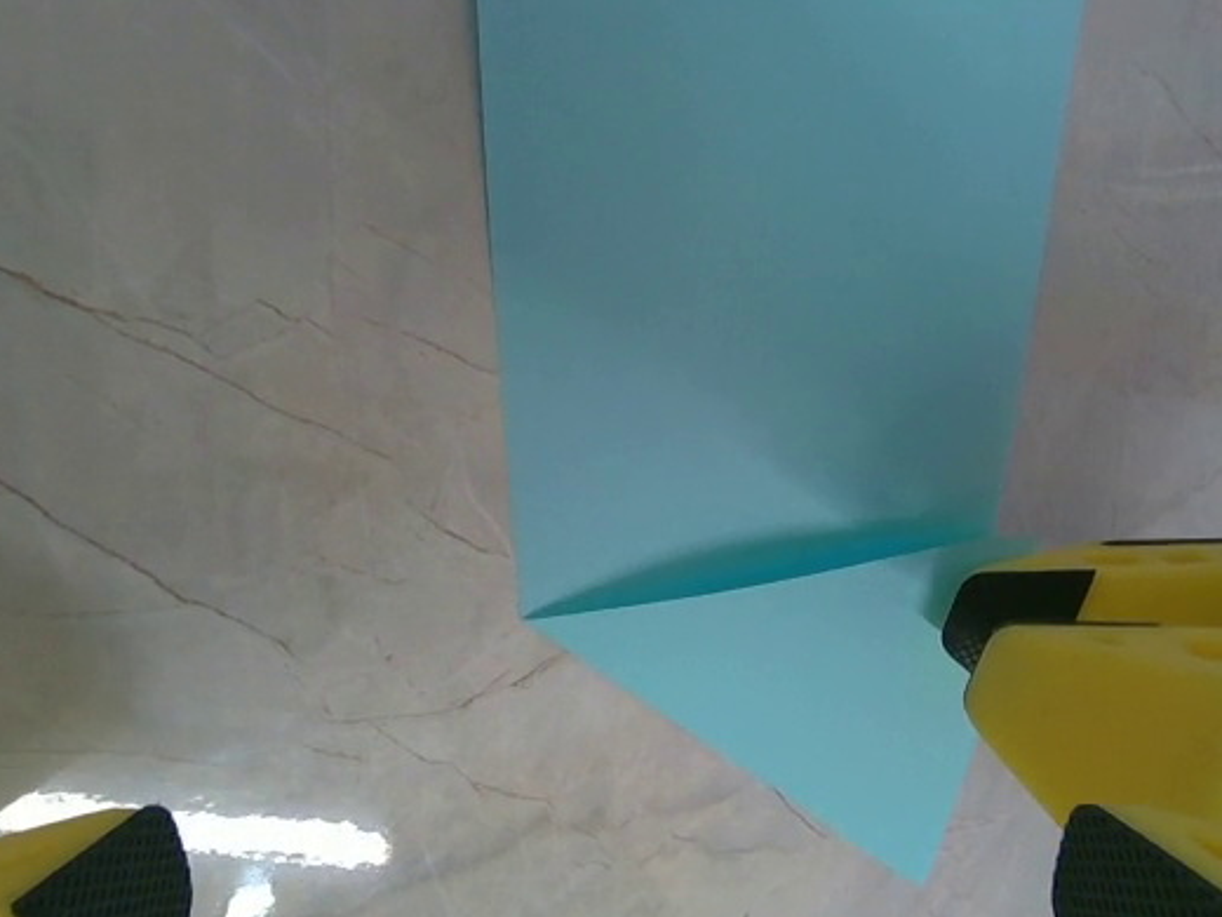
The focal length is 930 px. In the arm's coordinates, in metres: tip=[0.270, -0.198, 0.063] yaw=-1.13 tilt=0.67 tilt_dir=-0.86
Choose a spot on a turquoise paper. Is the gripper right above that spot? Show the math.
Turquoise paper: at (771, 151)
Going straight down, the gripper lands at: (415, 689)
Error right in the picture: about 0.062 m
Error up in the picture: about 0.073 m
Picture right, in the arm's axes = (cos(yaw), sin(yaw)) = (cos(-1.13), sin(-1.13)) = (0.427, -0.904)
Picture up, in the arm's axes = (-sin(yaw), cos(yaw)) = (0.904, 0.427)
Move = error right * picture right + error up * picture up = 0.062 * (0.427, -0.904) + 0.073 * (0.904, 0.427) = (0.092, -0.025) m
Target = tip + move = (0.270, -0.198) + (0.092, -0.025) = (0.362, -0.223) m
Distance to move = sqrt(0.092^2 + (-0.025)^2) = 0.095 m
Lined up (within 0.02 m)? 0.095 >= 0.02, so no
